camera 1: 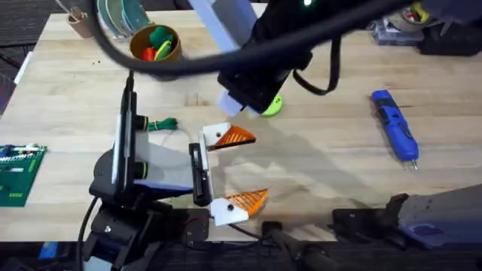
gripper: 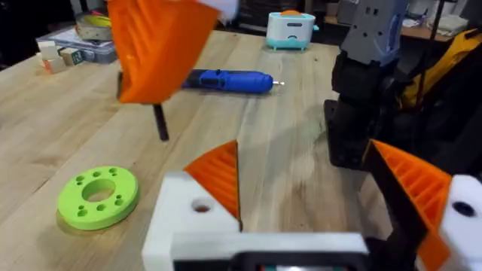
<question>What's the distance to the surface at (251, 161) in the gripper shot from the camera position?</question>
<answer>42 centimeters</answer>
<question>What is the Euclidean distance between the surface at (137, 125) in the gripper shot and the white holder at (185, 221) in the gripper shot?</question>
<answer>39 centimeters</answer>
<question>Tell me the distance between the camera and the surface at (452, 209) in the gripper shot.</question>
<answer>11 centimeters</answer>
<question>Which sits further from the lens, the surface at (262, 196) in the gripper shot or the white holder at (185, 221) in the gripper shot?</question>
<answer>the surface at (262, 196) in the gripper shot</answer>
